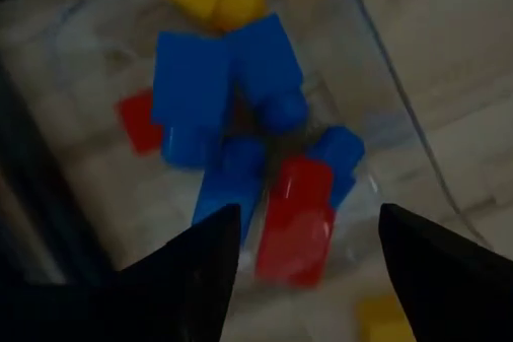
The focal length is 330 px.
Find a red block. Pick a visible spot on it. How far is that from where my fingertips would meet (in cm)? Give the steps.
Where the fingertips would meet: pixel (315, 221), depth ≈ 11.0 cm
Red block: pixel (133, 107), depth ≈ 17.1 cm
Forward = object depth - fingertip depth = 17.1 - 11.0 = 6.1 cm
Right of the fingertips ≈ -8.9 cm
Down from the fingertips ≈ -4.9 cm
Distance = √(forward² + right² + down²) = √(6.1² + (-8.9)² + (-4.9)²) = 11.9 cm
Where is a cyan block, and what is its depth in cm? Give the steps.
Pixel: (338, 149)
Edges: (312, 146), (354, 178)
Size in the image = √((354 - 312)² + (178 - 146)²) = 53 px
Real size ≈ 3.0 cm
Distance from the camera = focal length × real size / size in the image = 330 × 3.0 / 53 = 18.7 cm
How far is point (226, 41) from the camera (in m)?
0.169
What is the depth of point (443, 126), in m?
0.215
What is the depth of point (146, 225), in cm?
22.0
